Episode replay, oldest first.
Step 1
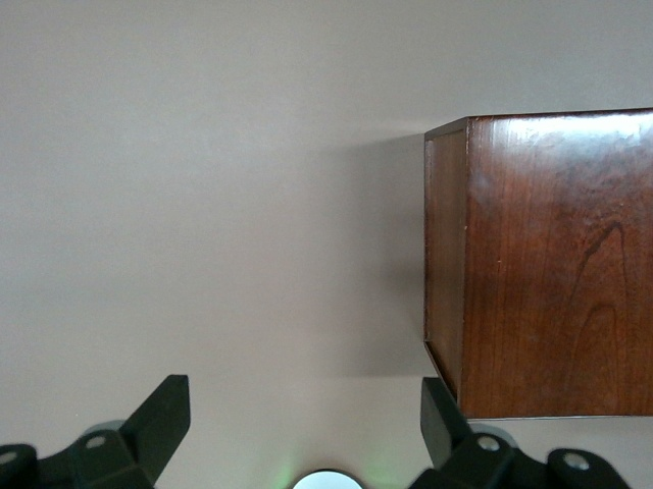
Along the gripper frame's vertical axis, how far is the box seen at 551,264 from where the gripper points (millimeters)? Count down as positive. -23
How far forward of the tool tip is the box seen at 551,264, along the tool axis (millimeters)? 262
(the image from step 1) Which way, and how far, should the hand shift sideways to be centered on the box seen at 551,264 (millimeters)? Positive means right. 249
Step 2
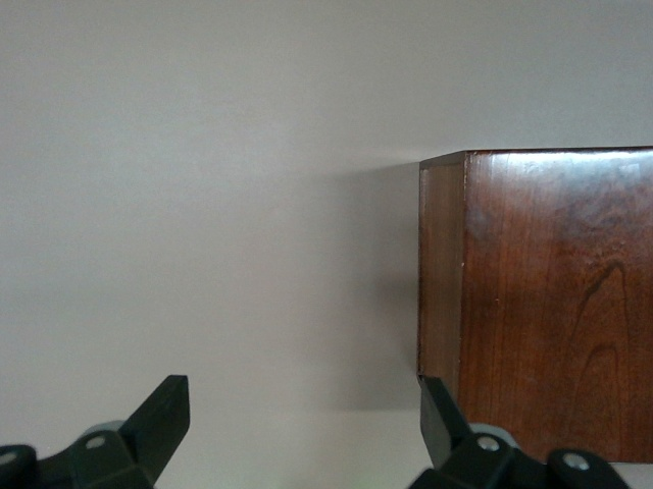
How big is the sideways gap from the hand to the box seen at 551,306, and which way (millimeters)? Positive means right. 240
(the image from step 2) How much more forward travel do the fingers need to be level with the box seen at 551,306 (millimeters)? 243
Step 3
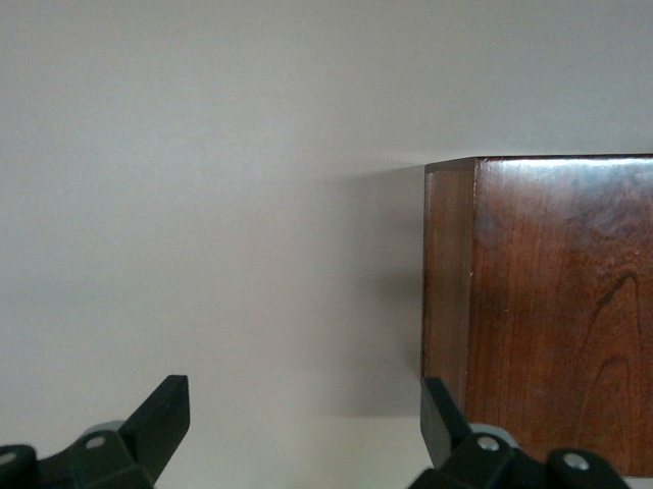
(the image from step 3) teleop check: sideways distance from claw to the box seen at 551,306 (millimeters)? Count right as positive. 233
